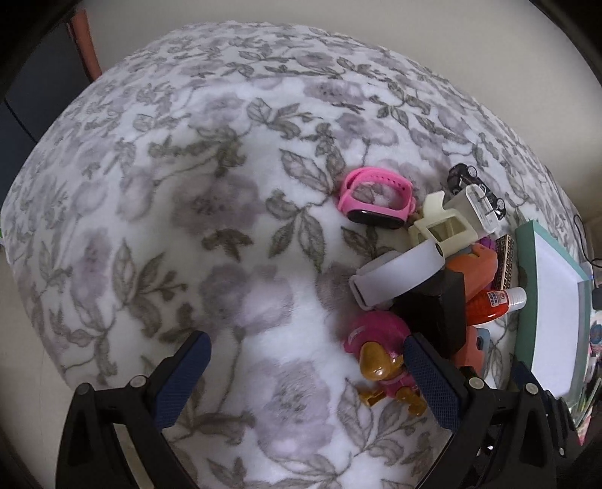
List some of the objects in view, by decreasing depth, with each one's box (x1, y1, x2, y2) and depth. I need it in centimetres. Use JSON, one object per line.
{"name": "black toy car", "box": [447, 163, 506, 220], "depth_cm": 16.7}
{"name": "pink fitness band", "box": [337, 167, 416, 229], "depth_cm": 15.5}
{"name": "cream plastic part", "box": [408, 191, 479, 258], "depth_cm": 15.2}
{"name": "orange plastic object", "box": [446, 243, 498, 302], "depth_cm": 13.6}
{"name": "red bottle", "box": [466, 287, 527, 326], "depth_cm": 13.2}
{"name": "orange plastic object", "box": [451, 326, 485, 374], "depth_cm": 12.9}
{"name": "white wristband", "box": [349, 240, 445, 311], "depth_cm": 12.0}
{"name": "black box", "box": [390, 268, 467, 359], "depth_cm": 10.9}

